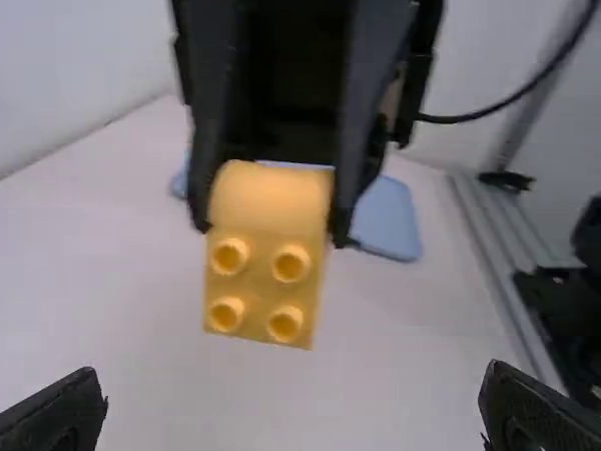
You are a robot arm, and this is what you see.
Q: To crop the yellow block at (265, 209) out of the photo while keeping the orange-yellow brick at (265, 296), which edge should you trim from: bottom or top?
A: Top
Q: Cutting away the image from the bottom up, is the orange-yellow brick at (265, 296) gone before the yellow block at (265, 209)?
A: Yes
